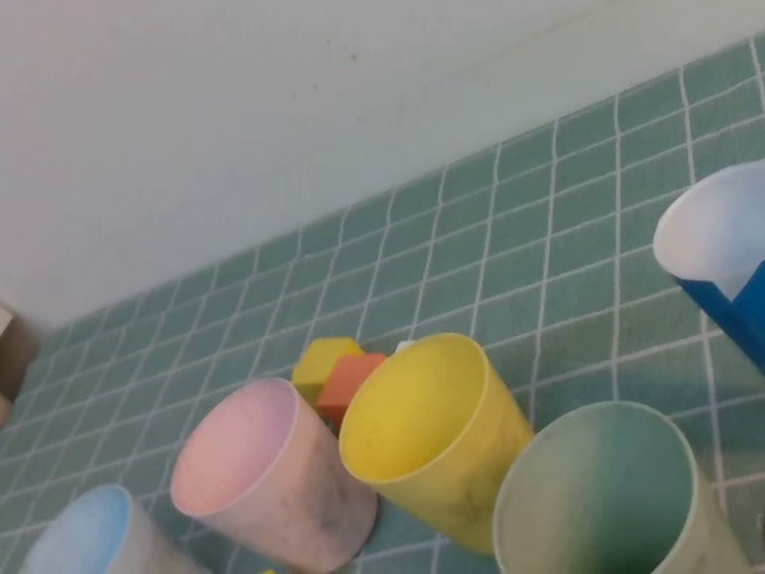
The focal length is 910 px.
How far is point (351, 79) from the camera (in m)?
0.646
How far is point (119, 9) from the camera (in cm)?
62.5
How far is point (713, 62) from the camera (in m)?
0.595
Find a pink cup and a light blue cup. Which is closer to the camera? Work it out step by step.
Pink cup: at (247, 449), depth ≈ 49.0 cm
Light blue cup: at (743, 241), depth ≈ 31.5 cm
Comparison: 31.5 < 49.0
Answer: light blue cup
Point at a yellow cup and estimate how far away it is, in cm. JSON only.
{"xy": [435, 431], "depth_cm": 44.5}
